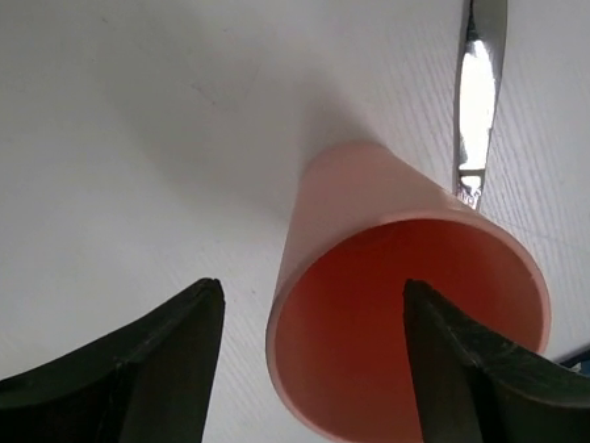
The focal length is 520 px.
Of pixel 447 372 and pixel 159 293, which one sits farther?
pixel 159 293

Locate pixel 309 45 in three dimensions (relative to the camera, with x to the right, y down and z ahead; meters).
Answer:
(0.007, -0.082, 0.240)

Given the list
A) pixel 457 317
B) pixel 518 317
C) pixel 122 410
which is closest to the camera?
pixel 122 410

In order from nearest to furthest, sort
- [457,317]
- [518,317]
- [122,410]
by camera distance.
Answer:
[122,410]
[457,317]
[518,317]

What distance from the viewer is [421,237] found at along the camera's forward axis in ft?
0.794

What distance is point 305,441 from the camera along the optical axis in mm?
333

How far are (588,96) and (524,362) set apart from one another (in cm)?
22.1

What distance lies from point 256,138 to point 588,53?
16.9cm

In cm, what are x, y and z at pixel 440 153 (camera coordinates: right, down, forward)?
(7.5, -3.5, 26.1)

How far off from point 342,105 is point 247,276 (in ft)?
0.346

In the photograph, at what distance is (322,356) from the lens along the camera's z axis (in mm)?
187

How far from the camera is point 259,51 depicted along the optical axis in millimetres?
241

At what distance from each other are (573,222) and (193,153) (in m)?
0.210

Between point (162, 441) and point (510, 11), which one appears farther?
point (510, 11)

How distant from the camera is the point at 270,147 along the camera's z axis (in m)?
0.258

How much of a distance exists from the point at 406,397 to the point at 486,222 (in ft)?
0.244

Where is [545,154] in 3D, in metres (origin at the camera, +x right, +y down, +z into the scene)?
(0.132, -0.035, 0.262)

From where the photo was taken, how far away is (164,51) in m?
0.240

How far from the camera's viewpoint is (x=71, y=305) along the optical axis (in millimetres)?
290

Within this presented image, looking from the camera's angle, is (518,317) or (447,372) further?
(518,317)

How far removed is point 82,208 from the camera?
0.881 ft

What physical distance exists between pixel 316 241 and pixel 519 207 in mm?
176

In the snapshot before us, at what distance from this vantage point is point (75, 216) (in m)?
0.270
